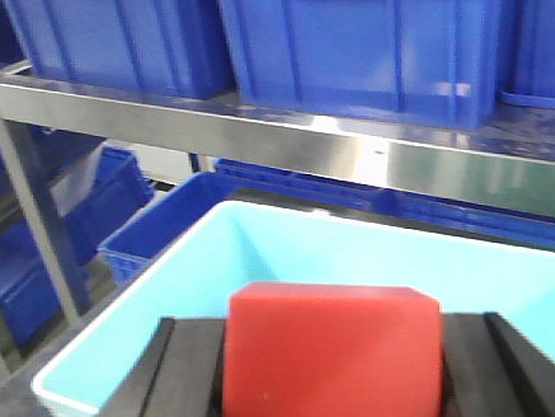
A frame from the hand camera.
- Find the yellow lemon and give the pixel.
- can't see any yellow lemon
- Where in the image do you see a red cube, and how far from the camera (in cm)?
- (333,371), 9.9 centimetres
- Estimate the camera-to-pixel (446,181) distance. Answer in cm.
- 64.1 centimetres
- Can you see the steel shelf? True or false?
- true
